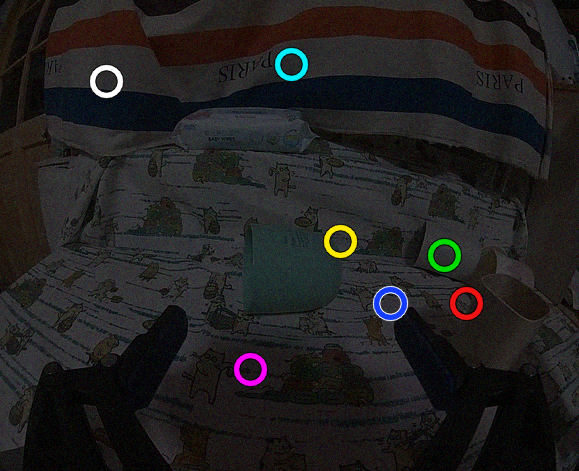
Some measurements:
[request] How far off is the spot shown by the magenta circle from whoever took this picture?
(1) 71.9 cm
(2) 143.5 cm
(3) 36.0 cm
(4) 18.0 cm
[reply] 4
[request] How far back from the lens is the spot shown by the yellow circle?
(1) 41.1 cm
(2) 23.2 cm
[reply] 1
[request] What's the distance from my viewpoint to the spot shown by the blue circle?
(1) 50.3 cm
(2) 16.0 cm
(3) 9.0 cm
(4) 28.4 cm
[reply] 4
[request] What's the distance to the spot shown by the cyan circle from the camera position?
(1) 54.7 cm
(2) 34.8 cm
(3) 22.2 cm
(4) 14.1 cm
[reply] 2
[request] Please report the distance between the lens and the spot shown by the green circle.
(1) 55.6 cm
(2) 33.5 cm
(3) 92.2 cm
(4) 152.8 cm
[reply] 2
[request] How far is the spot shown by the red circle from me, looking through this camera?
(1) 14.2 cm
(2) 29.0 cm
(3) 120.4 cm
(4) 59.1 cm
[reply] 2
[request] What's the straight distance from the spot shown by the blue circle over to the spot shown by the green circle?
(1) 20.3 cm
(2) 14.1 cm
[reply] 2
